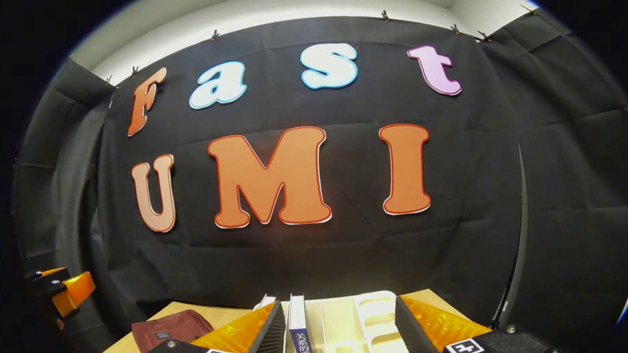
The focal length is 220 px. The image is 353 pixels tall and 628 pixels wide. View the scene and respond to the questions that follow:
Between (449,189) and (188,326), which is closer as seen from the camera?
(188,326)

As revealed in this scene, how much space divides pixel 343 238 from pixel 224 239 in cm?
40.2

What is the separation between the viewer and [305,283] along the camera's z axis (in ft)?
2.164

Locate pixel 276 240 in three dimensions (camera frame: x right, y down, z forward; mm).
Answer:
(-122, 227, 660)

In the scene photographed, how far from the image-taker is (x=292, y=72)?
75.1 cm

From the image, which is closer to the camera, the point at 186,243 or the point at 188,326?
the point at 188,326

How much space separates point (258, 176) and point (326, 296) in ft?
1.723

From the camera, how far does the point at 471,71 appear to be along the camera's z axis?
727 millimetres

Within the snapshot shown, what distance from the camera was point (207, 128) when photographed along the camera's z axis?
2.341 ft

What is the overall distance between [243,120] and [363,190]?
48.8 cm

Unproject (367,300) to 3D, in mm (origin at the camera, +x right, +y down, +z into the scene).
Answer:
(128, 337, 435)

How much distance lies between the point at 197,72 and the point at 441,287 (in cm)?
146.6

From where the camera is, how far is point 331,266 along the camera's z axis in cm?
66.1

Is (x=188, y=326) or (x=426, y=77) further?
(x=426, y=77)

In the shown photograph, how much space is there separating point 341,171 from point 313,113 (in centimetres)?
24.5

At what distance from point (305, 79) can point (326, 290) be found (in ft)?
2.854

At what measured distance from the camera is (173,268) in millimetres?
665

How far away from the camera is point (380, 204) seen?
673mm

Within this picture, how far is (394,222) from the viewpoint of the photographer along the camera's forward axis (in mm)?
672

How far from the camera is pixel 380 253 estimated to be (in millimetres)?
667

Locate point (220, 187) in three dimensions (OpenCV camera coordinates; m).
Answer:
(-0.306, 0.032, 0.666)
